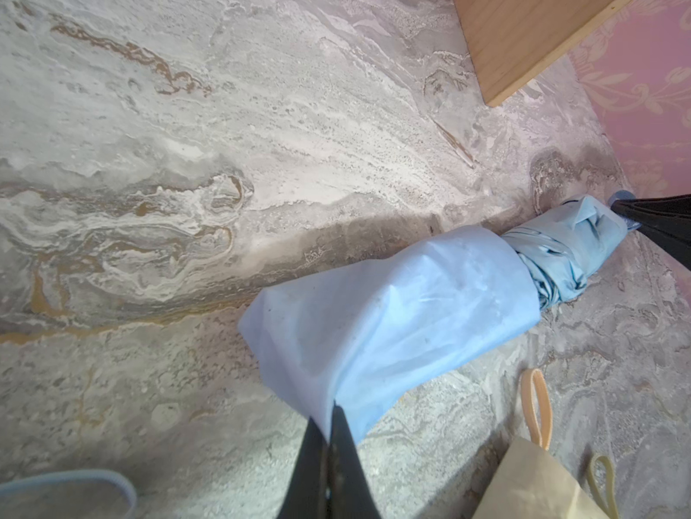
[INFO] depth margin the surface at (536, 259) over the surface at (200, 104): 5.9 cm
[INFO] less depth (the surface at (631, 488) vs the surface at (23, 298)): The surface at (23, 298)
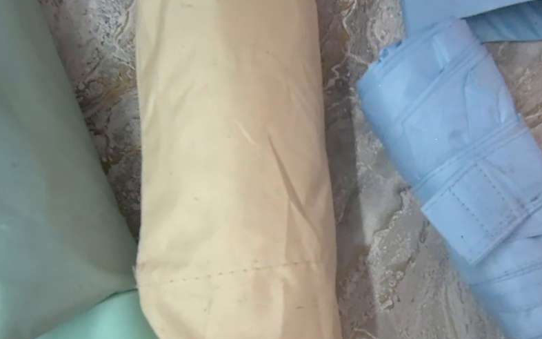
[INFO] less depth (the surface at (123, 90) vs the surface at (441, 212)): The surface at (441, 212)
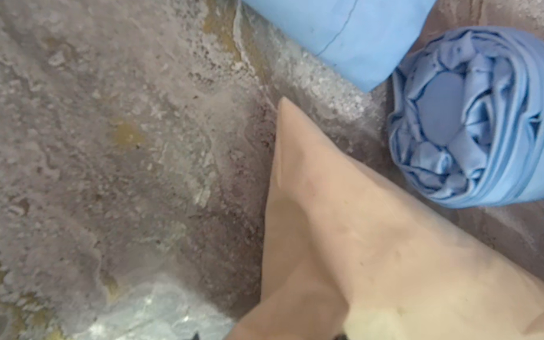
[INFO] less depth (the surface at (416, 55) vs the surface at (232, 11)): The surface at (232, 11)
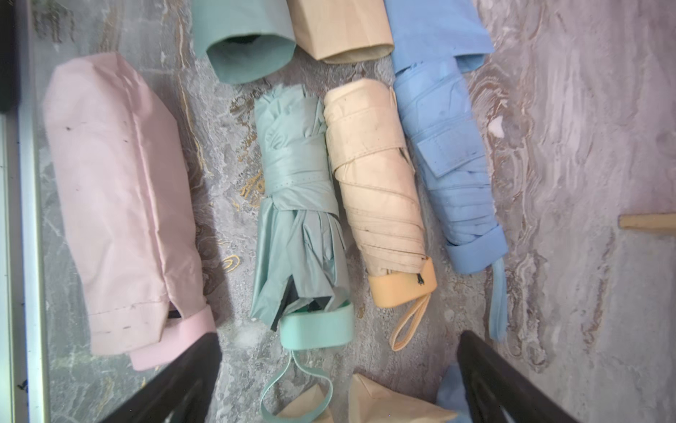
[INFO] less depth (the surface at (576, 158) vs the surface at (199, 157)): The surface at (199, 157)
